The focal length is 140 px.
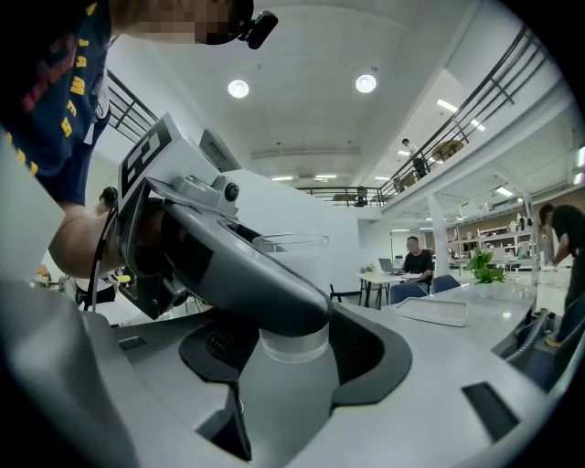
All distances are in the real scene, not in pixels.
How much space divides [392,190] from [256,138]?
625.6 cm

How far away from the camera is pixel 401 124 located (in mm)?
2982

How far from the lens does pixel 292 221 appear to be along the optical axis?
3.465 m

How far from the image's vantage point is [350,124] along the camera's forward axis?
4605 mm

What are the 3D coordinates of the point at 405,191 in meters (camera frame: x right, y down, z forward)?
(3.335, -1.287, 3.319)

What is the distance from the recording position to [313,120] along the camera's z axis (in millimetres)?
4559

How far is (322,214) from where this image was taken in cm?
350.9

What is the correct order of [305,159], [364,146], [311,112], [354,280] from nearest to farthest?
[354,280]
[311,112]
[364,146]
[305,159]

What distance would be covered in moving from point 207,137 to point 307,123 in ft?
13.100

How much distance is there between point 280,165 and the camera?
721.7cm

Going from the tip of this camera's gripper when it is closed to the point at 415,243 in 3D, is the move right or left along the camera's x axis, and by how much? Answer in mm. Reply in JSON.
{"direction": "right", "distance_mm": 1843}

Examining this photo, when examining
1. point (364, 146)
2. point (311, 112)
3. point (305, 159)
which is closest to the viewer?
point (311, 112)

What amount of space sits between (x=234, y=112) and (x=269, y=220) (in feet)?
14.640

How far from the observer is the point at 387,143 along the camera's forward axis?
13.317ft

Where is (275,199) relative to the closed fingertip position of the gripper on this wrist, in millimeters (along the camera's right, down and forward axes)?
(-431, -976, 3429)

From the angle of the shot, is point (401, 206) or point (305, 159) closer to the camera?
point (401, 206)

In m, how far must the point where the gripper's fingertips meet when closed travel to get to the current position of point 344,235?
3.622

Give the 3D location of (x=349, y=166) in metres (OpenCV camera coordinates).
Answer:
(3.342, -3.988, 7.270)

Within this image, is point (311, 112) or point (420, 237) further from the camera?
point (420, 237)

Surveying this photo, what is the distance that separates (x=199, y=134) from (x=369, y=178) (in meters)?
8.358

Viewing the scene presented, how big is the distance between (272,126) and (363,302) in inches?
267.42

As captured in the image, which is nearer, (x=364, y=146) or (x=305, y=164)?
(x=364, y=146)

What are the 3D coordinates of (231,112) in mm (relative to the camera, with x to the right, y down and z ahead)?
(-2170, -4378, 3756)

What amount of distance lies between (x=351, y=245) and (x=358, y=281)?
0.968m

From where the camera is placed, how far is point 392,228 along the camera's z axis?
6.351m

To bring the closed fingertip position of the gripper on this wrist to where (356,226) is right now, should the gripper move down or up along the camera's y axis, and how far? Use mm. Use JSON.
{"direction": "up", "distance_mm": 289}

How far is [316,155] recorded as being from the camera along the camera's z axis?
6.473 meters
